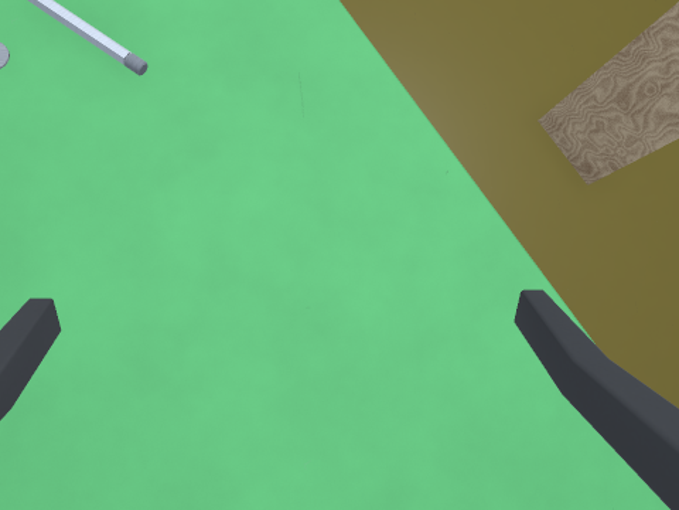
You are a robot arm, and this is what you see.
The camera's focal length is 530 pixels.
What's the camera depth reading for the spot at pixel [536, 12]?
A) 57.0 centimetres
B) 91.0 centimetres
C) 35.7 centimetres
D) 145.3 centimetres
D
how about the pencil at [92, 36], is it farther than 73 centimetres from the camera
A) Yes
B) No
B
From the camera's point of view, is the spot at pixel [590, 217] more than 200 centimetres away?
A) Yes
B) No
B
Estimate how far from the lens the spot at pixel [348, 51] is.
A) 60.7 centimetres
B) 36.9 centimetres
B
